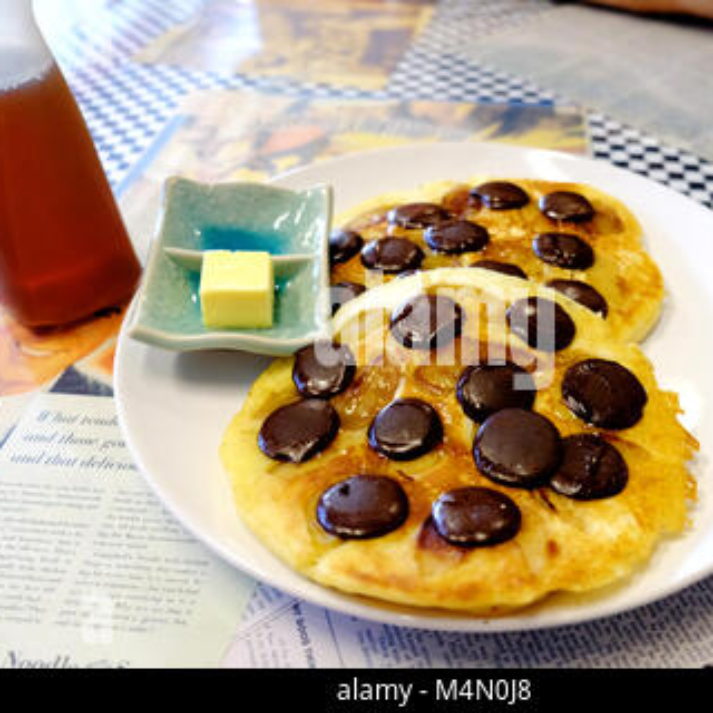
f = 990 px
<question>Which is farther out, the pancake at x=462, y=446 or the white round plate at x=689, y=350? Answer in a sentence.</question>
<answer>Between the pancake at x=462, y=446 and the white round plate at x=689, y=350, the one lying at greater depth is the white round plate.</answer>
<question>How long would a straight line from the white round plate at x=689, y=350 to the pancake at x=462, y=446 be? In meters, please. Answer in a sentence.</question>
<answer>Measured point to point, the white round plate at x=689, y=350 and the pancake at x=462, y=446 are 0.11 meters apart.</answer>
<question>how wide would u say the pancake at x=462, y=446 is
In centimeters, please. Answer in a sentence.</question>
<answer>The breadth of the pancake at x=462, y=446 is about 15 centimeters.</answer>
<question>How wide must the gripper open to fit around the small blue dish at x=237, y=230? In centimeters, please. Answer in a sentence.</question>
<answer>Side to side, the width of the small blue dish at x=237, y=230 is about 8 centimeters.</answer>
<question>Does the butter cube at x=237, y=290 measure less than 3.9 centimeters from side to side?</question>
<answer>Yes.</answer>
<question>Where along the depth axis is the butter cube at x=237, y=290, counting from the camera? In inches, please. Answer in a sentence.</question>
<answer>The butter cube at x=237, y=290 is at a depth of 14 inches.</answer>
